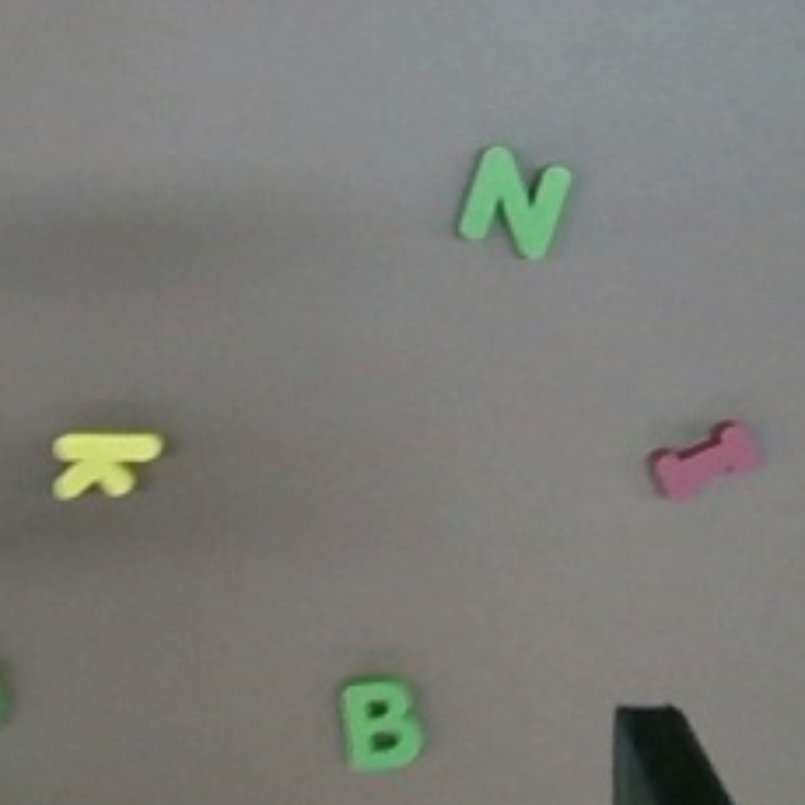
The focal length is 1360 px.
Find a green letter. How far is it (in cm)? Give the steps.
Pixel: (383, 736)
Endpoints: (376, 681), (387, 768)
Apparent size = √((387 - 376)² + (768 - 681)²) = 88 px
Physical size ≈ 3.1 cm
Distance from the camera = focal length · physical size / apparent size = 1360 · 3.1 / 88 = 47.9 cm
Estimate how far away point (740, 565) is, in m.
0.46
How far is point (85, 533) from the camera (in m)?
0.46
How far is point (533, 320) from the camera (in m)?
0.45
